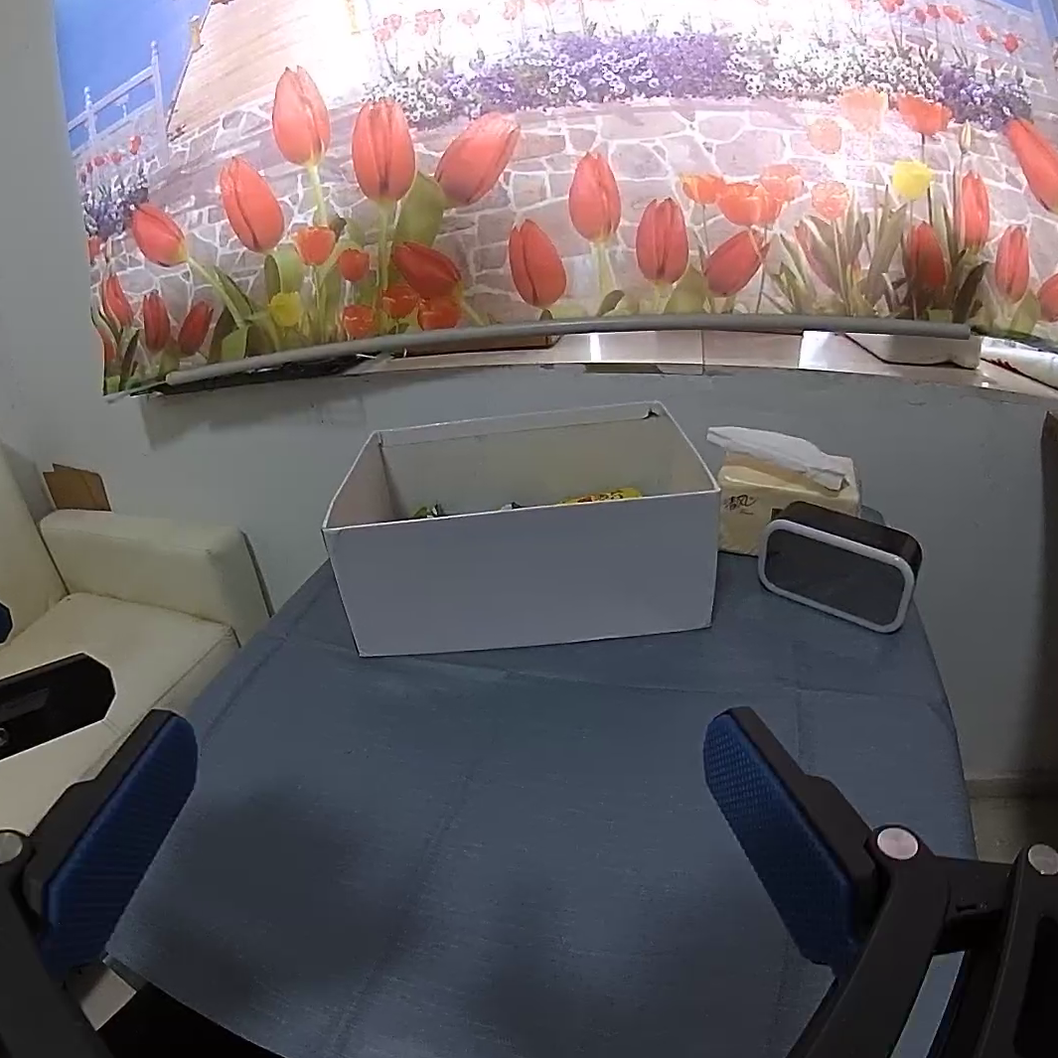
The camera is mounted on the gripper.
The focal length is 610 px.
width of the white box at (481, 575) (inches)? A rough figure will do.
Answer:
11 in
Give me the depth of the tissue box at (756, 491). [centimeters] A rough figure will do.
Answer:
48 cm
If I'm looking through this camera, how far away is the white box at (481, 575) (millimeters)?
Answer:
438 mm
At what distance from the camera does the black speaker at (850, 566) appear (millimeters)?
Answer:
397 mm
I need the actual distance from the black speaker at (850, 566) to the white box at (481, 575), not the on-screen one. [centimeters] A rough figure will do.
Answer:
29 cm
